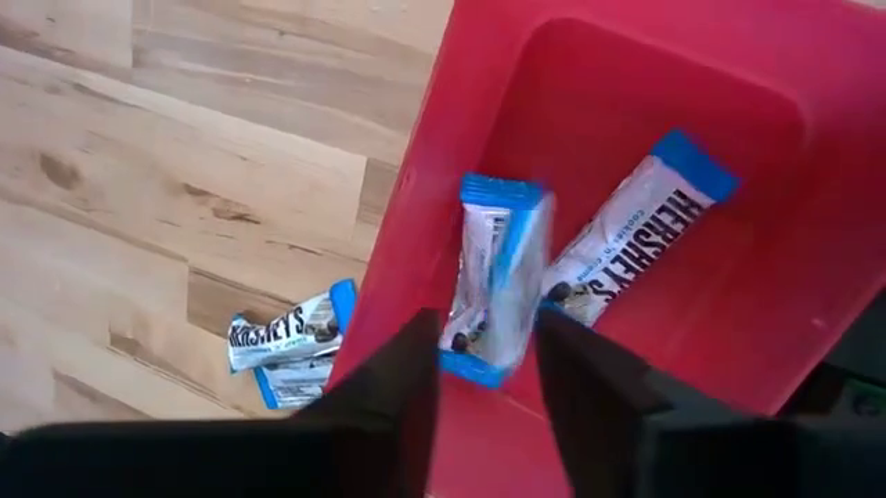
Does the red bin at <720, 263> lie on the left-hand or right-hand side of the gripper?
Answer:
Right for the red bin at <720, 263>.
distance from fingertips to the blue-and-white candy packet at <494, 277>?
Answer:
I'd put it at 5.5cm.
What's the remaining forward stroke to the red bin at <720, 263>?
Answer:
It's 6.7cm.
